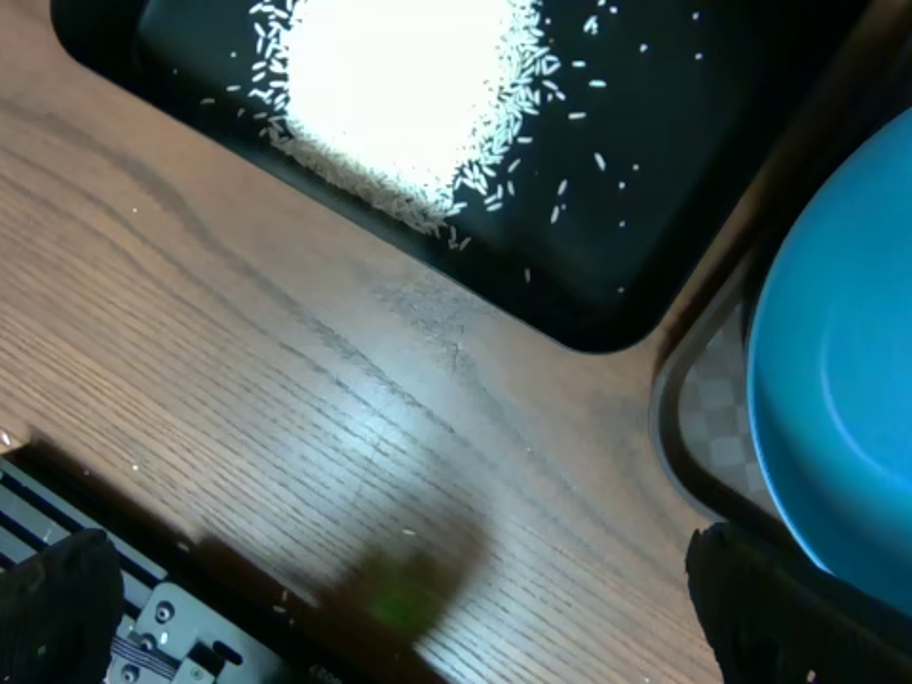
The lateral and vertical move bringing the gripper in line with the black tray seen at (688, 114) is 11.3cm to the right and 4.7cm up.
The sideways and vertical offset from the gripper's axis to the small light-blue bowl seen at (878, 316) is 18.5cm to the right and 2.2cm down.
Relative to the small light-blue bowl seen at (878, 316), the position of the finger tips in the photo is lower.
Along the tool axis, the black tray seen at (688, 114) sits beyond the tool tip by 18.4cm.
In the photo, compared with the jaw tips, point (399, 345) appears higher.
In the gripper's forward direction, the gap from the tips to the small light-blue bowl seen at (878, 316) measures 14.6cm.
